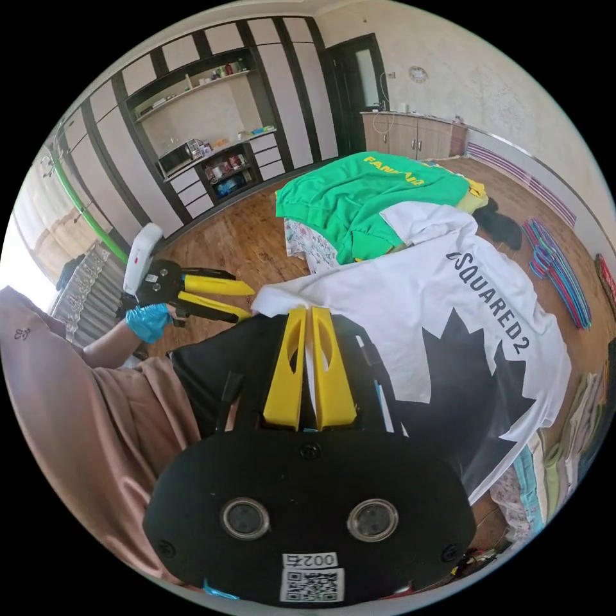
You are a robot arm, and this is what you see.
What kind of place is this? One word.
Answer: Room
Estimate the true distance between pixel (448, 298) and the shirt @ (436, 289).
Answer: 3.6 cm.
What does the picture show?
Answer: It shows a fisheye view of two yellow-jawed grippers being used to handle a white printed shirt among other clothes.
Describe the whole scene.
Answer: A black gripper with yellow jaws holds part of a white shirt with a black maple leaf and lettering, while a blue-gloved hand works a second, similar gripper at the left. A green top with yellow lettering and other folded or piled clothes lie around it. Behind them are a wooden floor and a large wall unit with dark trim and pale panels.
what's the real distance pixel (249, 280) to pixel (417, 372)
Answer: 147.2 cm.
